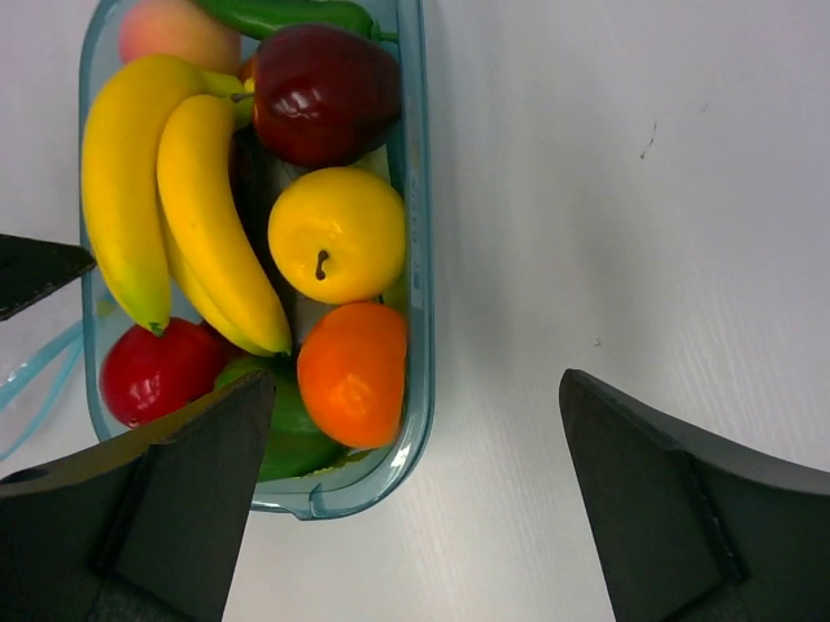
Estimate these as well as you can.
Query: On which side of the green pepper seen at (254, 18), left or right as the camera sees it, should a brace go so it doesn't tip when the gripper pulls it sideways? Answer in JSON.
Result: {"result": "right"}
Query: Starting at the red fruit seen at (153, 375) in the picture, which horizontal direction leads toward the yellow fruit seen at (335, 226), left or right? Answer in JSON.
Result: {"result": "right"}
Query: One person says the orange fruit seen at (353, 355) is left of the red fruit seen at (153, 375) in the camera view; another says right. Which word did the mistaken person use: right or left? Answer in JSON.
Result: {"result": "left"}
